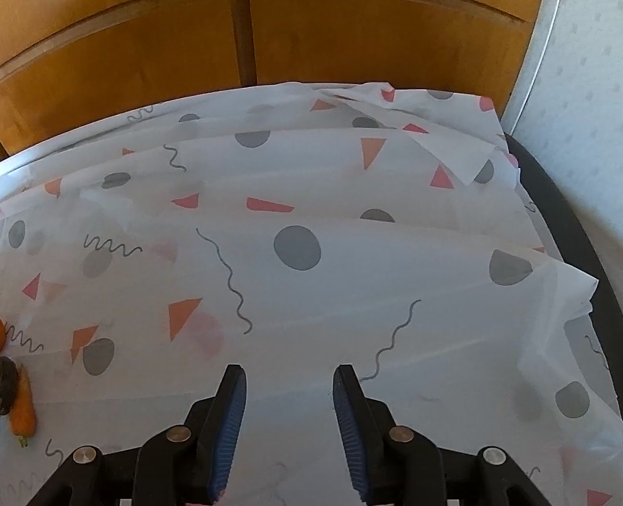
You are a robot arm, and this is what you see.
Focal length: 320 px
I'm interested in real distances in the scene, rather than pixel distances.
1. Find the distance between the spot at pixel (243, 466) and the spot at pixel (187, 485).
11.2 cm.
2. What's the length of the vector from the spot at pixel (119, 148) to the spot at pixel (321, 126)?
22.1 cm.
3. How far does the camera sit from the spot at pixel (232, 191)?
25.5 cm.
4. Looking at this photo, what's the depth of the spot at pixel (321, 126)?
31.5 cm.
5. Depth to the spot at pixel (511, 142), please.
36.9 cm.
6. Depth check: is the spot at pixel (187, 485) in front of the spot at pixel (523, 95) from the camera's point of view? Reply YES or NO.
YES.
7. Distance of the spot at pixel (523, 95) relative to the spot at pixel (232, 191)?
44.9 cm.
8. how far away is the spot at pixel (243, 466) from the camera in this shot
14.5 cm.
